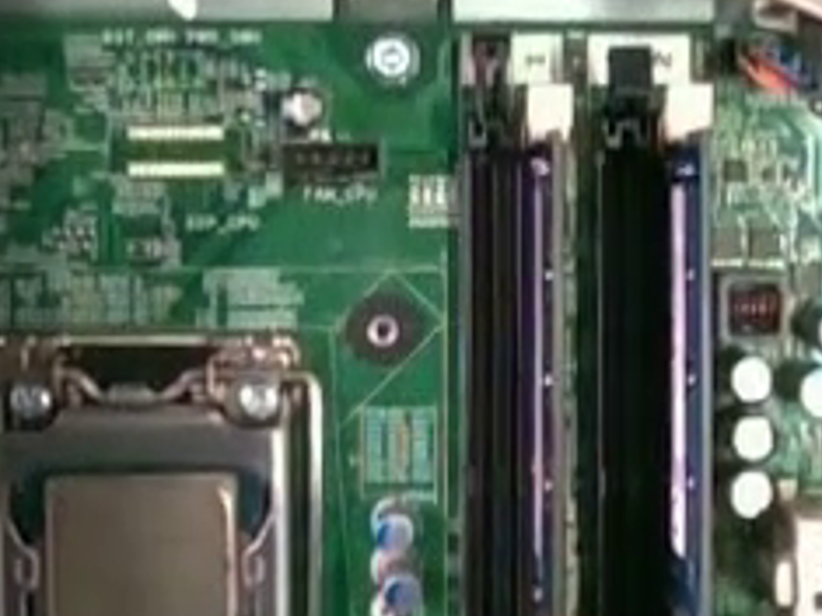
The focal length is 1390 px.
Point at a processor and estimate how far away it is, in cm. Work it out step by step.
Pixel: (141, 582)
Endpoints: (47, 584), (236, 584)
Span in pixels = 236 - 47 = 189 px
Actual span ~ 2.9 cm
Depth = focal length * actual span / span in pixels = 1390 * 2.9 / 189 = 21.3 cm
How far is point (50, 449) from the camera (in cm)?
21.6
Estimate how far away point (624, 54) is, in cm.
21.2
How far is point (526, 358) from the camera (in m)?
0.22
